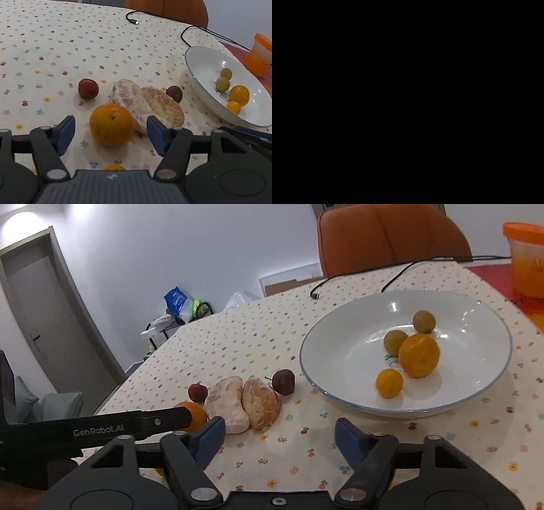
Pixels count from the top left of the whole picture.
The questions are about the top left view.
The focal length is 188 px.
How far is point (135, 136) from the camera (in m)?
0.189
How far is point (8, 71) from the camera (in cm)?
21.5
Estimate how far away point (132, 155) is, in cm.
17.0
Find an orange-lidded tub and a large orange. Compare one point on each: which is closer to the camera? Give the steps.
Orange-lidded tub: at (262, 54), depth ≈ 40.2 cm
Large orange: at (112, 128), depth ≈ 15.6 cm
Compare the depths: 15.6 < 40.2
Answer: large orange
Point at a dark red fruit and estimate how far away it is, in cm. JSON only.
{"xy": [174, 93], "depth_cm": 23.2}
